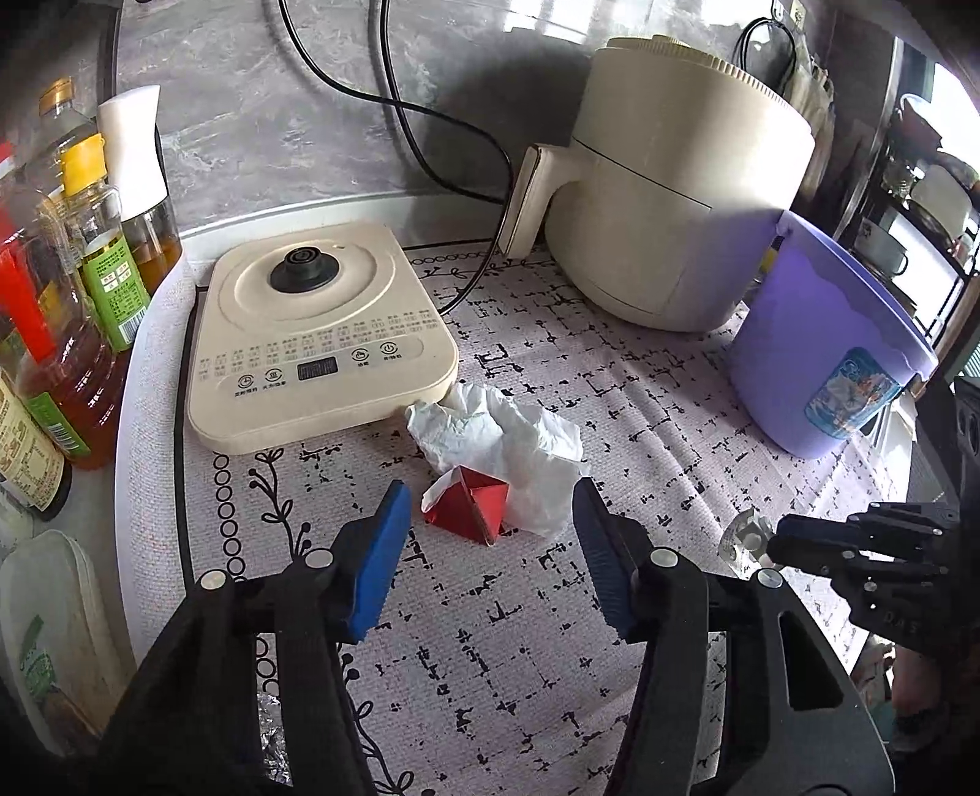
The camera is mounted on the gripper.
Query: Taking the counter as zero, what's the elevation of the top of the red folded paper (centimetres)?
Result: around 3 centimetres
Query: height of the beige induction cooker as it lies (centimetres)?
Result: around 4 centimetres
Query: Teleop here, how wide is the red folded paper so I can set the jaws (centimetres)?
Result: around 3 centimetres
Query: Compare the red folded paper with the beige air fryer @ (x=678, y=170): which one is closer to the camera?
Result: the red folded paper
